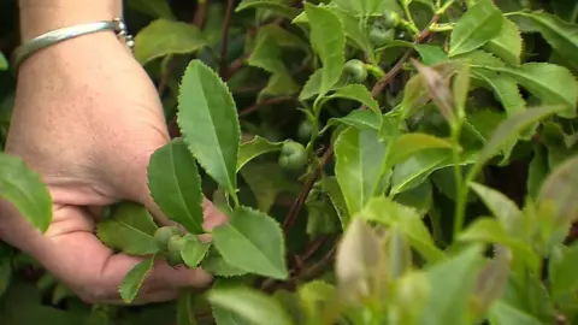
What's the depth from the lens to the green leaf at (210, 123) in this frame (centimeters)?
60.8 cm
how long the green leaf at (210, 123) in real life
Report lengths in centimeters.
7.2 cm
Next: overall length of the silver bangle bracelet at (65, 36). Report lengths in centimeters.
6.5 cm
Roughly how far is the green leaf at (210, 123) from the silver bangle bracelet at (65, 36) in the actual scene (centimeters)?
12.7 cm
